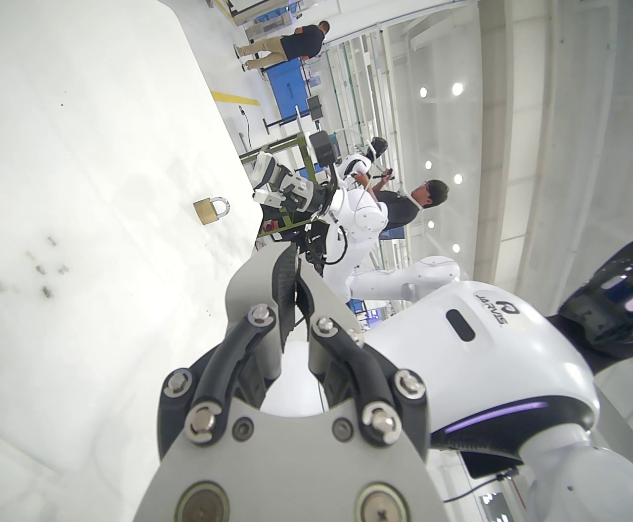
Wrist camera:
At what distance from the camera does point x=455, y=192 appear?
(1) 4.3 m
(2) 8.2 m
Answer:
1
How much distance lies between point x=271, y=136 and point x=260, y=278, point to point?
(1) 2.4 m
(2) 1.2 m
(3) 4.9 m
(4) 9.9 m
Answer:
3
please estimate depth for point x=492, y=507
(1) 3.1 m
(2) 1.5 m
(3) 0.7 m
Answer:
1
How much farther off is point x=271, y=136 than point x=260, y=278?
(1) 4.2 m
(2) 9.2 m
Answer:
1
How much distance lies between point x=492, y=507 and point x=370, y=391, point to point?
(1) 5.5 m
(2) 8.1 m
(3) 3.7 m
(4) 12.0 m
Answer:
1
